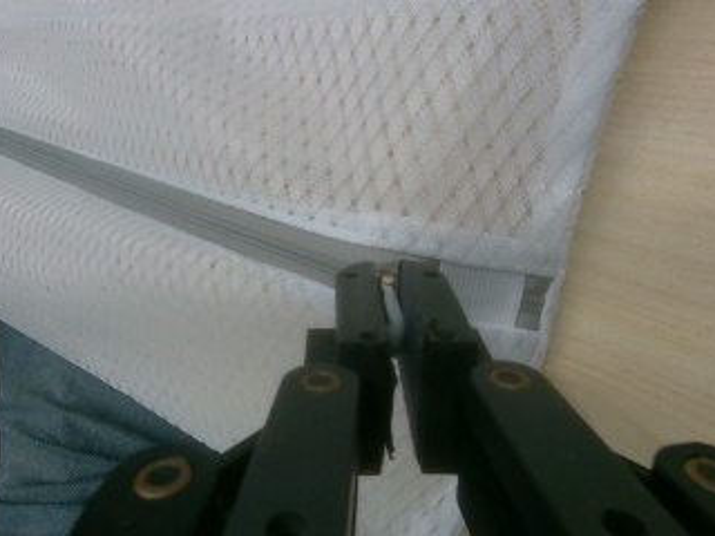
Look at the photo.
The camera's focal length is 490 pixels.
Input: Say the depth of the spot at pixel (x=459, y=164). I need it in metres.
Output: 0.154
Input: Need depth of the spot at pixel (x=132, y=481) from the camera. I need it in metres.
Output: 0.054
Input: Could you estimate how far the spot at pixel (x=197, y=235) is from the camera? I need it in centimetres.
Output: 20.0
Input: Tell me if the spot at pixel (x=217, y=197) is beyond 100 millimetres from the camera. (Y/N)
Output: Y
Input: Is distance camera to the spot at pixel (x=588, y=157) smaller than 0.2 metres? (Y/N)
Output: Y
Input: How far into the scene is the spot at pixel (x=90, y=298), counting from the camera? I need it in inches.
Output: 8.7
